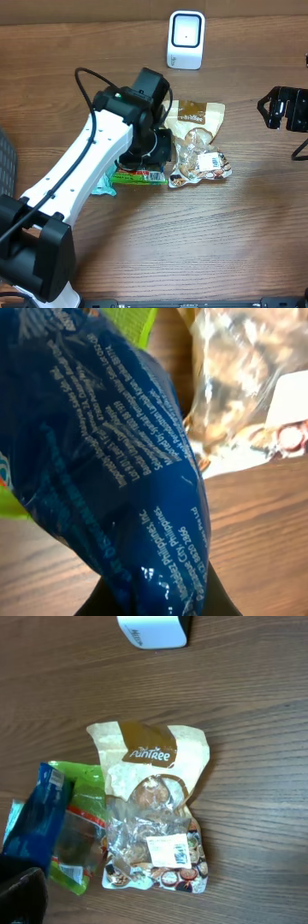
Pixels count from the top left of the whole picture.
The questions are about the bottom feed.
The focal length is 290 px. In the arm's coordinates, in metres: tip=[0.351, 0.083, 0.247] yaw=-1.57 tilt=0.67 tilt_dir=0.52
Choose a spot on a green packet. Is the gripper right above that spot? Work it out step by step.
Green packet: pixel (75, 833)
Where the gripper would land: (268, 838)
Gap right in the image ~ -0.241 m
Gap up in the image ~ 0.001 m
Image right, in the arm's axes = (cos(yaw), sin(yaw)) = (cos(-1.57), sin(-1.57)) = (0.001, -1.000)
Image up, in the arm's axes = (-sin(yaw), cos(yaw)) = (1.000, 0.001)
Move = gap right * image right + gap up * image up = -0.241 * (0.001, -1.000) + 0.001 * (1.000, 0.001) = (0.001, 0.241) m
Goal = tip + move = (0.351, 0.083) + (0.001, 0.241) = (0.352, 0.324) m
Length of the move = sqrt(0.001**2 + 0.241**2) = 0.241 m
Lined up (within 0.02 m)? 0.241 >= 0.02, so no
